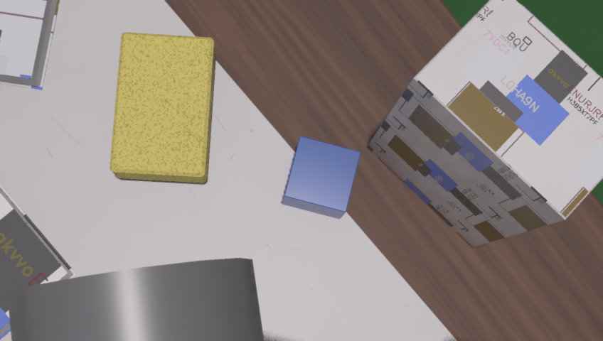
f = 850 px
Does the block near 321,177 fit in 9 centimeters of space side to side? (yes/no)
yes
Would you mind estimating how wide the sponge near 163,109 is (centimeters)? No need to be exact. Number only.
6
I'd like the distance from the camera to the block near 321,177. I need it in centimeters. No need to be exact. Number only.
52
